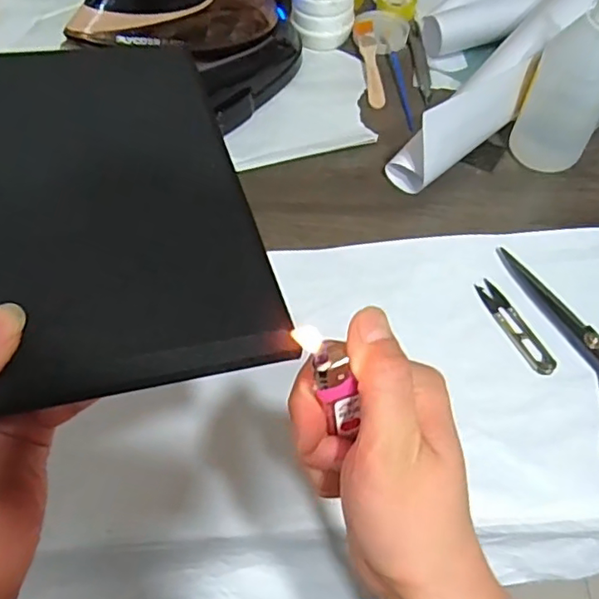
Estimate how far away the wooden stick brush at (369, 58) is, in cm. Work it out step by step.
Edges: (360, 19), (377, 109)
True size parallel to the image plane ~ 11.2 cm
Size in the image = sqrt((377 - 360)**2 + (109 - 19)**2) = 92 px
Focal length ~ 570 px
Depth = focal length * true size / size in the image = 570 * 11.2 / 92 = 69.4 cm
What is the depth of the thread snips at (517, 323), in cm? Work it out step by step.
Edges: (478, 284), (549, 375)
True size parallel to the image plane ~ 10.3 cm
Size in the image = sqrt((549 - 478)**2 + (375 - 284)**2) = 115 px
Depth = focal length * true size / size in the image = 570 * 10.3 / 115 = 51.1 cm
